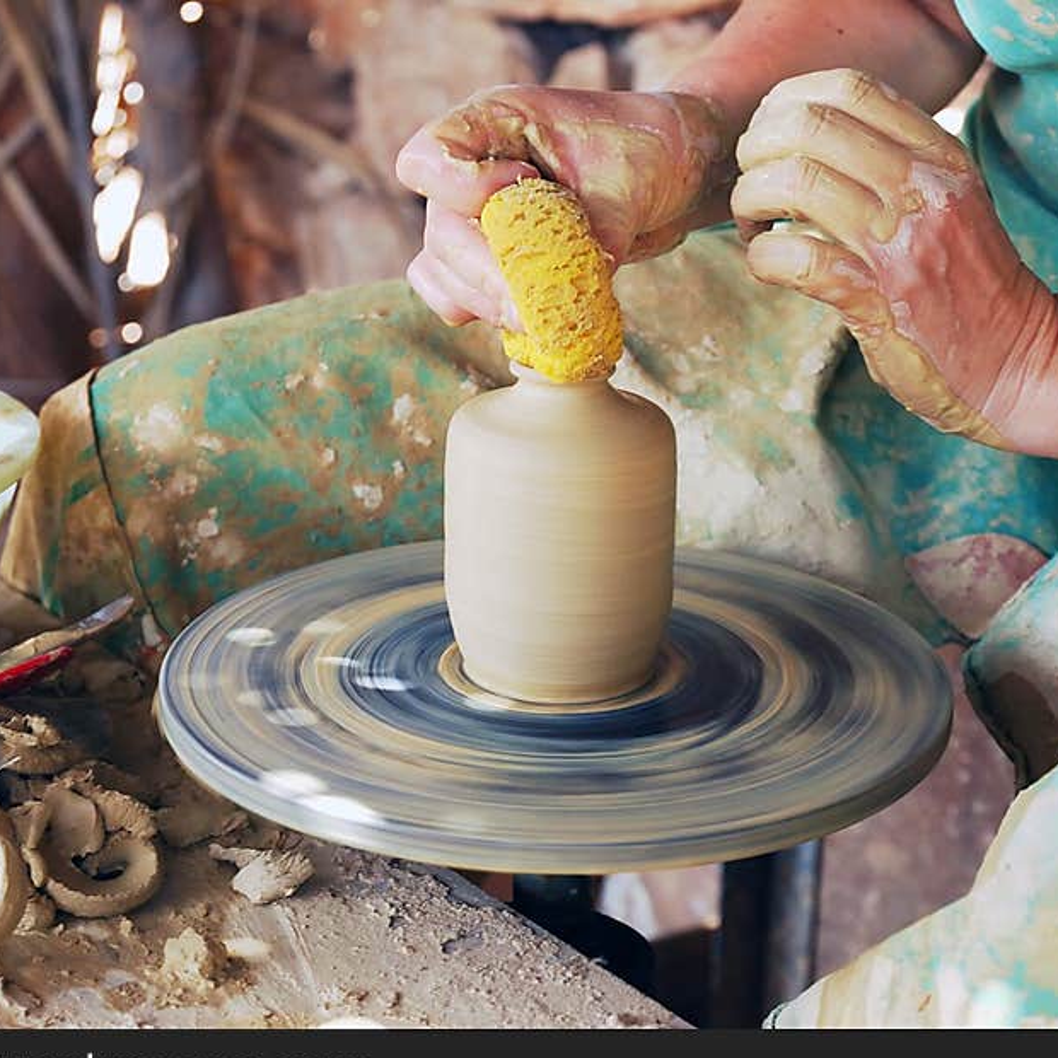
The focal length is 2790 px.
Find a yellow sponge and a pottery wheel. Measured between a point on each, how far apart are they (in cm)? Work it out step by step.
Yellow sponge: pixel (553, 282), depth: about 104.6 cm
Pottery wheel: pixel (553, 775), depth: about 103.7 cm
Offset across the image: about 18.4 cm
Depth offset = 104.6 - 103.7 = 0.9 cm
Distance = sqrt(offset across the image^2 + depth offset^2) = sqrt(18.4^2 + 0.9^2) = 18.4 cm
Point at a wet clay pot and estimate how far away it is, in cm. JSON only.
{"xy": [558, 540], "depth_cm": 107.0}
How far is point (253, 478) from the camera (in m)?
1.250
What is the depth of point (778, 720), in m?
1.086
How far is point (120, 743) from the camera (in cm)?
121.5
